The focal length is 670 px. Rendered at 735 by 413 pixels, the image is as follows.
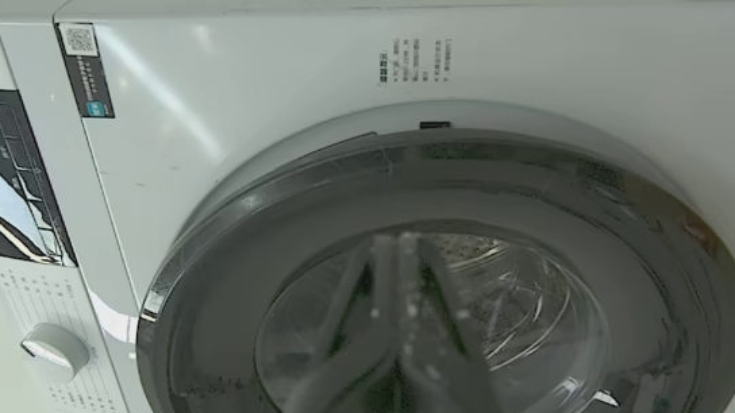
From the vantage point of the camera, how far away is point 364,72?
1.420 ft

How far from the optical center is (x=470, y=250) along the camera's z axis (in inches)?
22.10

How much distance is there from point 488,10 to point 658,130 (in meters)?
0.150

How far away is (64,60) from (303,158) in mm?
166

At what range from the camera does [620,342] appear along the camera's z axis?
53.8cm

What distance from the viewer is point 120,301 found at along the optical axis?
0.542m

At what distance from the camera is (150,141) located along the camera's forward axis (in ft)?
1.515

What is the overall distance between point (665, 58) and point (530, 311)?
0.913 feet

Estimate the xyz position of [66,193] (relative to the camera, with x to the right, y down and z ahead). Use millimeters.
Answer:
(-218, -10, 488)

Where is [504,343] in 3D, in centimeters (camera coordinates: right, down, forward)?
(13.3, 13.3, 64.3)

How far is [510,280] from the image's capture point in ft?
1.972

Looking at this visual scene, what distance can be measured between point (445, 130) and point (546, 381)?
1.127 ft

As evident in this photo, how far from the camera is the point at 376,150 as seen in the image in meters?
0.401

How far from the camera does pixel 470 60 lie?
42.7 centimetres

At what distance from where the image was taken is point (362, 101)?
0.443 meters

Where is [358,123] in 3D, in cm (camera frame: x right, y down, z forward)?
(-0.6, -5.5, 43.7)

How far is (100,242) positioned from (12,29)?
16.5cm

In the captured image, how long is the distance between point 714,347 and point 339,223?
310mm
